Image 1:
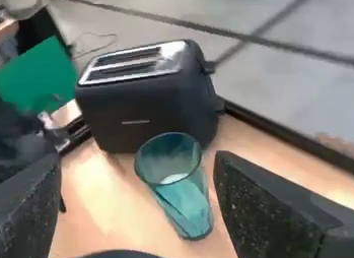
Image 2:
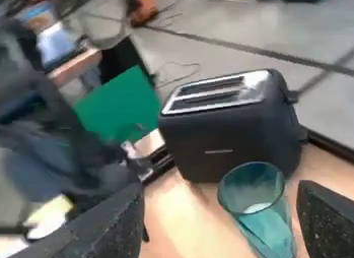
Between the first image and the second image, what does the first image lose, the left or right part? left
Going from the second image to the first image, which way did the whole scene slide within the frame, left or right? left
